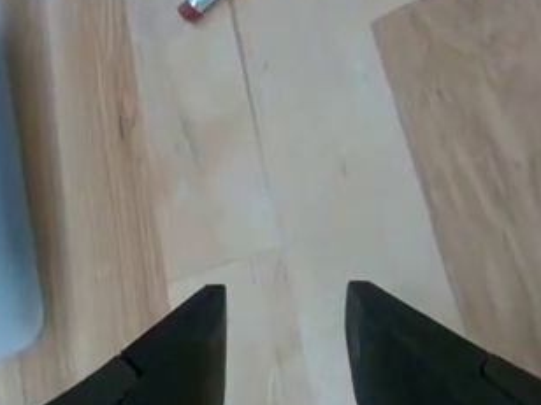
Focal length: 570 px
How far does the camera sit from point column 57, row 132 (mm)? Just the number. Answer: 228
Estimate depth: point column 457, row 156. Answer in mm. Just the number. Answer: 150
Depth to point column 462, row 279, please. Answer in mm. Just the number. Answer: 144
From where this photo was taken, how far away is point column 271, row 141 (mm)? Just the number. Answer: 178
If I'm looking through this camera, how far away is point column 83, row 104 (mm)? Just the number. Answer: 223
Need depth of point column 341, row 318 from the camera. Answer in mm. Just the number. Answer: 157
Checking: how far is point column 462, row 114 from my camera right now (mm)? Just the number. Answer: 151
